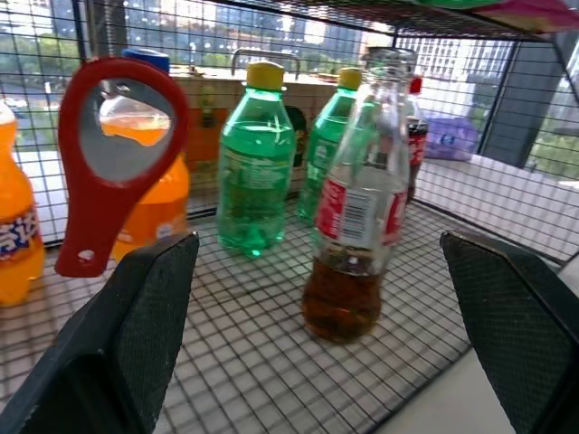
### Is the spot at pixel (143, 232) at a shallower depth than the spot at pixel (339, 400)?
No.

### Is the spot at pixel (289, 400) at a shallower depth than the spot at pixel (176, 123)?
No.

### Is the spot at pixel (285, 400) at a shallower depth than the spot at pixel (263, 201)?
Yes.

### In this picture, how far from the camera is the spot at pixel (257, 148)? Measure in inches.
10.9in.

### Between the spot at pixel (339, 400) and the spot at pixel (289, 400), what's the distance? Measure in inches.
1.1in.

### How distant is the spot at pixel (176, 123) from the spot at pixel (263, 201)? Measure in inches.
5.9in.

